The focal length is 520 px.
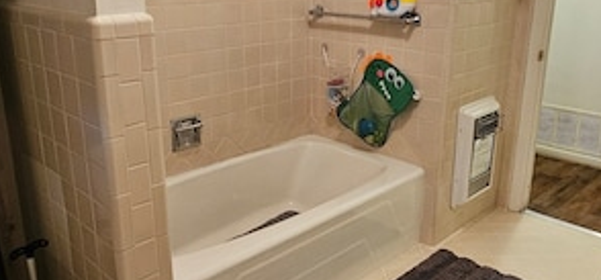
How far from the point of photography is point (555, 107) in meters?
3.70

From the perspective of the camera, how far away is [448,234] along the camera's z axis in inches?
103

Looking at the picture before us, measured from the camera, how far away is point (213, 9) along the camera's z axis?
7.21 feet

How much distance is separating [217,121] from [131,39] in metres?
1.18

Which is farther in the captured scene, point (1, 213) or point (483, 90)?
point (483, 90)

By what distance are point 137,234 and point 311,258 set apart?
0.83m

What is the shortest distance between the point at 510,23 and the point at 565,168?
145 centimetres

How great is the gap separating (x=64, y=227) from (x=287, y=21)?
4.65 feet

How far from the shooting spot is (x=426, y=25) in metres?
2.25

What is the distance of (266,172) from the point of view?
2.59 m

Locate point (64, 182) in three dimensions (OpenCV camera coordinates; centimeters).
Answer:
(-67, 12, 149)

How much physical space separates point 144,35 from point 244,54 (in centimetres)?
116

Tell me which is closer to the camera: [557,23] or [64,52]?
[64,52]

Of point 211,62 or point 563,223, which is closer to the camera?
point 211,62

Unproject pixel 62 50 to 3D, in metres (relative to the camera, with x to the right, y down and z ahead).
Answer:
(-0.60, -0.23, 1.29)

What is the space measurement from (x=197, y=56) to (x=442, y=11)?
3.46 ft

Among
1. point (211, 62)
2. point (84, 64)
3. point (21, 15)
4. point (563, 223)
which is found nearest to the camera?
point (84, 64)

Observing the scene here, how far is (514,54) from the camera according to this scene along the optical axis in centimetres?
266

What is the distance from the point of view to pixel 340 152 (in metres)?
2.62

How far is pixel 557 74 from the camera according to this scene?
12.0ft

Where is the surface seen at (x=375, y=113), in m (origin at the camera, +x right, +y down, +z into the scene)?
(0.35, -0.13, 2.48)

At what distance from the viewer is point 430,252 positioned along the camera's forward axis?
2497 mm

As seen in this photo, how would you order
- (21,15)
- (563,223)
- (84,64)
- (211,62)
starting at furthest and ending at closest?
1. (563,223)
2. (211,62)
3. (21,15)
4. (84,64)
